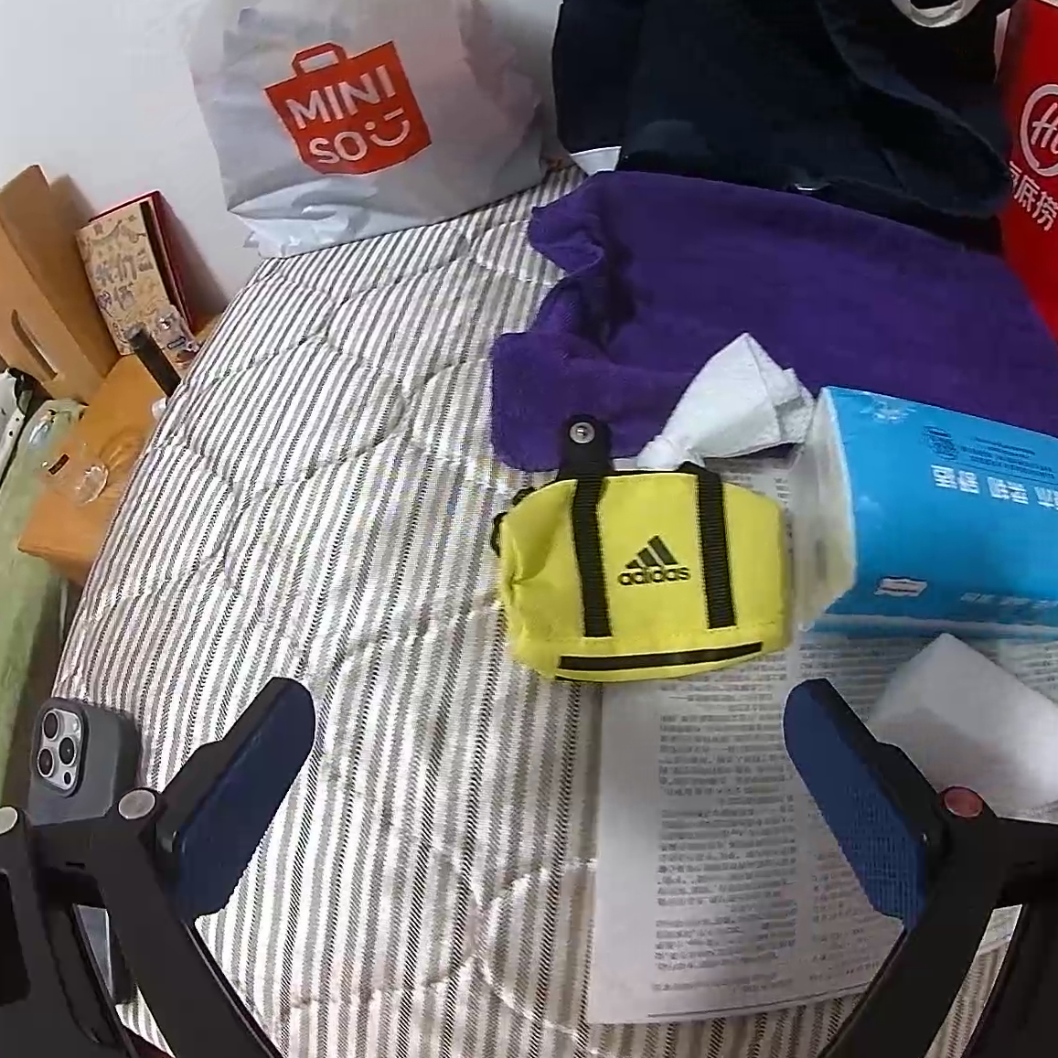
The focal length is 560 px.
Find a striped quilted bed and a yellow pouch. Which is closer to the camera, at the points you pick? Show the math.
Striped quilted bed: pixel (341, 528), depth ≈ 24.4 cm
Yellow pouch: pixel (643, 587), depth ≈ 20.4 cm
Depths: 20.4 < 24.4
Closer: yellow pouch
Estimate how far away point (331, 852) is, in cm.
17.2
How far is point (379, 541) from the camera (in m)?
0.240
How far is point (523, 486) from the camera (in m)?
0.252
